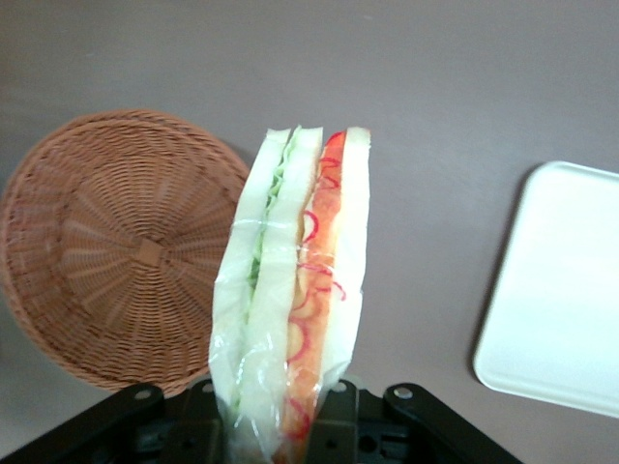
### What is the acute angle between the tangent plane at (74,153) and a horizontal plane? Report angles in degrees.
~58 deg

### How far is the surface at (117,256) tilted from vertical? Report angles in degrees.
~88 deg

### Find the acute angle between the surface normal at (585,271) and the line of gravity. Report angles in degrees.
~0 deg

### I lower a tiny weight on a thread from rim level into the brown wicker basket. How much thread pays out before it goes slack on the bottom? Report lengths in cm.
~5 cm

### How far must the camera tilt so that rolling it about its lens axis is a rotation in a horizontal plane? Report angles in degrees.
~7 deg

